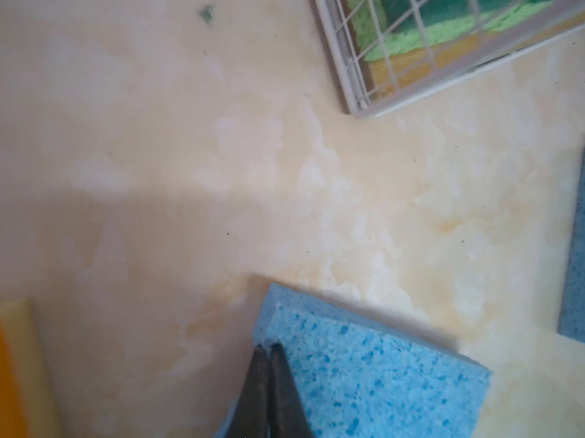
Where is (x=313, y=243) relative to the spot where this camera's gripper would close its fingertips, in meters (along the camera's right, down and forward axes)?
(0.019, -0.041, 0.013)

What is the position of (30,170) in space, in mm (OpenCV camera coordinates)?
(-80, -14, 66)

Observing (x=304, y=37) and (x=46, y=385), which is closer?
(x=46, y=385)

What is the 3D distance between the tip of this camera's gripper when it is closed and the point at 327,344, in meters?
0.025

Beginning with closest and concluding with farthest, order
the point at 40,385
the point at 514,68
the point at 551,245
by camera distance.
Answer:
the point at 40,385 < the point at 514,68 < the point at 551,245

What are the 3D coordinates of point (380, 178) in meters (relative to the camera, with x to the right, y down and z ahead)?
(0.040, -0.018, 0.119)

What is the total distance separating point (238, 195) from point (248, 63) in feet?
0.154

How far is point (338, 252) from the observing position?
0.111 metres

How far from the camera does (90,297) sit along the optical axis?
7.4cm

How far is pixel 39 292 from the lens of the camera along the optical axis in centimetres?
6.8

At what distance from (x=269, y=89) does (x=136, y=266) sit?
0.079 meters

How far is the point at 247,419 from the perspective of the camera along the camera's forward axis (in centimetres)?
6.0

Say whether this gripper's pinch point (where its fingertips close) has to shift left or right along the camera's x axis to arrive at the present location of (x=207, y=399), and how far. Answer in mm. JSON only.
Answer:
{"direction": "left", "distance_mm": 22}

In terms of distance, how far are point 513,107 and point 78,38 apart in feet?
0.684

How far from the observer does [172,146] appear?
8.2 cm

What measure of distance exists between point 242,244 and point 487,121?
14.7 centimetres

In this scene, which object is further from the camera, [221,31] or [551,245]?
[551,245]

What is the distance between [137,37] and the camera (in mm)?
76

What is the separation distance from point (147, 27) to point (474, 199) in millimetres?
168

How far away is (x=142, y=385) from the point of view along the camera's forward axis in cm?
8.1

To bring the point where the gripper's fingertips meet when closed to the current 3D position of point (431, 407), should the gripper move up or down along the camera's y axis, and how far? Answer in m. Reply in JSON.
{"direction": "down", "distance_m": 0.027}

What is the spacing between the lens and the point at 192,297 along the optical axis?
87mm

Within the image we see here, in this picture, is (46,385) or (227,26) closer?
(46,385)

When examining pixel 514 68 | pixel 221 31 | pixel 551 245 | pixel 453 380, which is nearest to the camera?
pixel 221 31

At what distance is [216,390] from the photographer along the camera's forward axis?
92 millimetres

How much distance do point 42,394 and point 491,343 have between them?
210mm

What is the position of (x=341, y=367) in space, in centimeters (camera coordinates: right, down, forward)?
(1.8, 5.3, 9.7)
